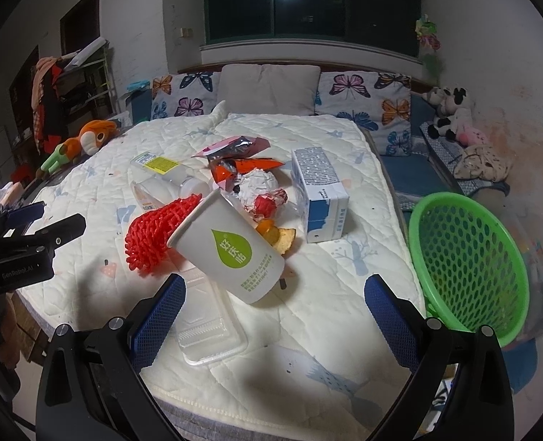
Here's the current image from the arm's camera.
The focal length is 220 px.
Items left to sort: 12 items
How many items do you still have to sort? 12 items
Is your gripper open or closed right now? Open
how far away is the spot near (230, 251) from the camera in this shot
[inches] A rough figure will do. around 6 inches
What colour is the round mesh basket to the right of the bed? Bright green
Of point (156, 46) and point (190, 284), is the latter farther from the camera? nope
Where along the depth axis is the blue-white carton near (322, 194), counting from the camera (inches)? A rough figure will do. around 8 inches
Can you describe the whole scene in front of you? You are looking down at a bed with a pale patterned cover, with a pile of mixed items on it, including boxes, clear plastic packaging and something red and crinkled. Pillows with a butterfly print lie at the far end below a dark window. Soft toys sit on a blue surface to the right, and more things are piled up on the left side of the room.
